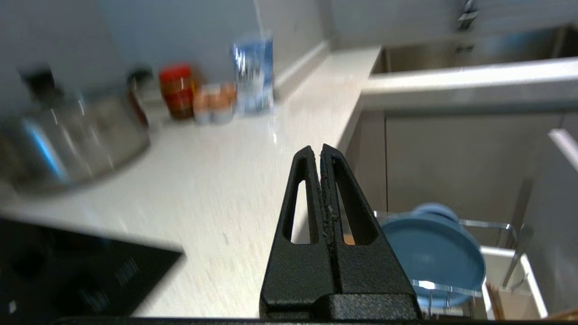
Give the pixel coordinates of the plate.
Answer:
[431,255]

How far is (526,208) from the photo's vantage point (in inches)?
25.45

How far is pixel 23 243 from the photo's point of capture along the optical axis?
13.97 inches

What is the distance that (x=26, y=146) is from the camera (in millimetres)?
432

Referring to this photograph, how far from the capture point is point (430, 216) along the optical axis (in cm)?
50.5

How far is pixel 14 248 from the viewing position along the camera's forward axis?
1.147 feet

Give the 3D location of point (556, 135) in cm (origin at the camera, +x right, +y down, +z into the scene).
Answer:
(44.3, -5.2, 48.1)

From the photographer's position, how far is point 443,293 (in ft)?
1.702

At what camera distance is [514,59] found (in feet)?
3.005

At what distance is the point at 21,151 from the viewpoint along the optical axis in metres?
0.433

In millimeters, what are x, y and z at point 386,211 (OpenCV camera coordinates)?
(273, 124, 824)
